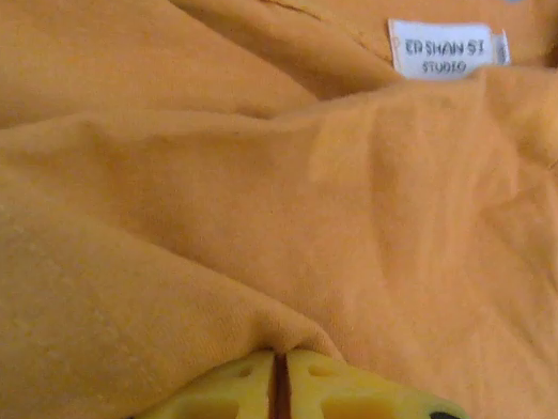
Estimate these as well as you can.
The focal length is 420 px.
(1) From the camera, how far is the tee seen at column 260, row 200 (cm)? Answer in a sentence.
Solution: The range from the camera to the tee seen at column 260, row 200 is 10.0 centimetres.
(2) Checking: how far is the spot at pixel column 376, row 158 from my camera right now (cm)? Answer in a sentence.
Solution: From the lens, the spot at pixel column 376, row 158 is about 12.2 centimetres away.
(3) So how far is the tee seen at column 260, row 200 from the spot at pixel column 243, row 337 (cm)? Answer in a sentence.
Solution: distance from the tee seen at column 260, row 200 to the spot at pixel column 243, row 337 is roughly 3.4 centimetres
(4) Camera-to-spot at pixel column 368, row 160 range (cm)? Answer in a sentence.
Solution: The spot at pixel column 368, row 160 has a depth from the camera of 12.1 centimetres.
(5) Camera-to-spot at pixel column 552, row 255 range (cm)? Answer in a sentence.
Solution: The distance from the camera to the spot at pixel column 552, row 255 is 16.9 centimetres.
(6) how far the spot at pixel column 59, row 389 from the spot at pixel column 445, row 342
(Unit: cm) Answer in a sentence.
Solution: The spot at pixel column 59, row 389 and the spot at pixel column 445, row 342 are 12.0 centimetres apart.
